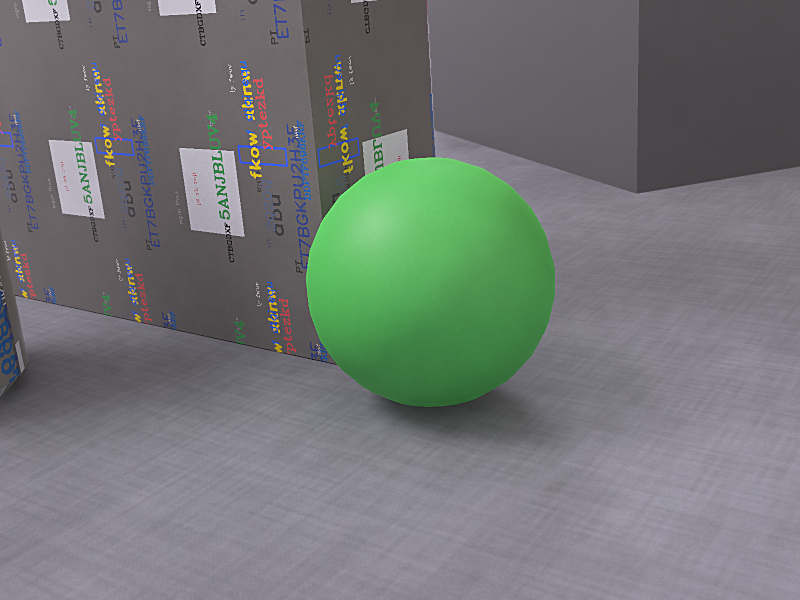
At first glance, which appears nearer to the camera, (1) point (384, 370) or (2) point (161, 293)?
(1) point (384, 370)

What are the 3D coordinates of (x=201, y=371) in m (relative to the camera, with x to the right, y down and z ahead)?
(-0.062, 0.022, 0.297)

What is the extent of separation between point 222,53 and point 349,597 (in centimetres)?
16.7

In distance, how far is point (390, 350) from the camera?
231 millimetres

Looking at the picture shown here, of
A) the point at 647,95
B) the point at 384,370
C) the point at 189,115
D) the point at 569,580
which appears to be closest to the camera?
the point at 569,580

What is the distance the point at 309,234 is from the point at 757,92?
30.4 centimetres

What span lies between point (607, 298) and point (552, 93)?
0.768 ft

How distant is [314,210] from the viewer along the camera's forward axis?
0.279 metres

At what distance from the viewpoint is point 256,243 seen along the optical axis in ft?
0.974

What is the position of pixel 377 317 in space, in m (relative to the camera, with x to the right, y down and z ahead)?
(-0.005, 0.004, 0.229)

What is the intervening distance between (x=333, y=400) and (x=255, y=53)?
10.2 centimetres

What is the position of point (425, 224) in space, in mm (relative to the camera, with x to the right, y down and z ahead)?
(6, -18, 227)

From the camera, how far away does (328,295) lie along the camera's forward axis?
23.7 centimetres

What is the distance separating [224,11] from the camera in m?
0.275

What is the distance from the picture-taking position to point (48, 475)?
240 millimetres

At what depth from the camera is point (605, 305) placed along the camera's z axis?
1.077ft

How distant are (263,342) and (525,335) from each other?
104 millimetres

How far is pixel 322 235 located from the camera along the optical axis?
24.4cm

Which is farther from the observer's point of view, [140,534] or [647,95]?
[647,95]

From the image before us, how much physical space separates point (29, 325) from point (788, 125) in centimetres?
38.4

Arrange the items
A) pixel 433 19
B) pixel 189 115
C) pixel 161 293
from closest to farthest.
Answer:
pixel 189 115, pixel 161 293, pixel 433 19

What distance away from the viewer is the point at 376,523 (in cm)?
20.8

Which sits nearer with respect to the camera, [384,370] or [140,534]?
[140,534]
